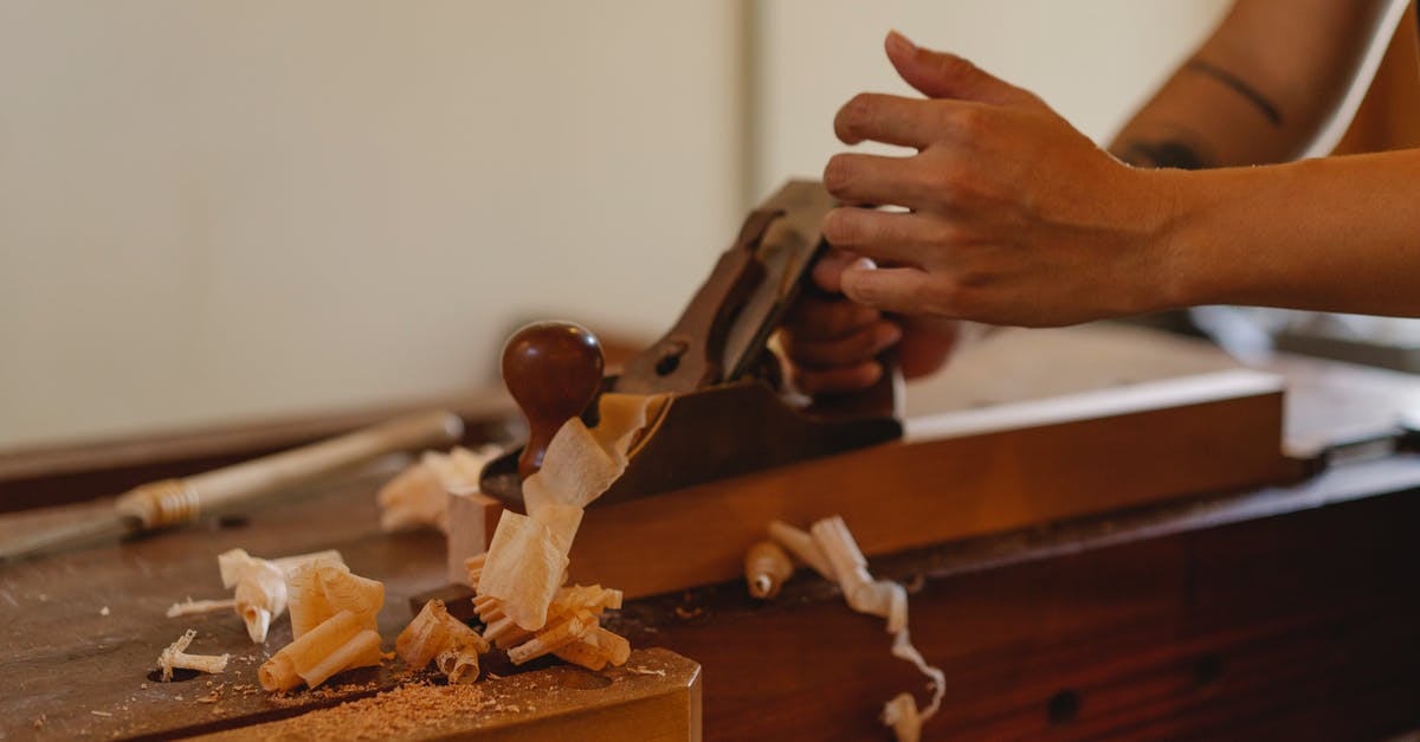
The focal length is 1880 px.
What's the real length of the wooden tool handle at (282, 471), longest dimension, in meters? about 0.171 metres
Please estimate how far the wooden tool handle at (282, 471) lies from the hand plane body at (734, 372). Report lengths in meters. about 0.267 metres
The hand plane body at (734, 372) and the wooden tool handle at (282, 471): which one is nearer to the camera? the hand plane body
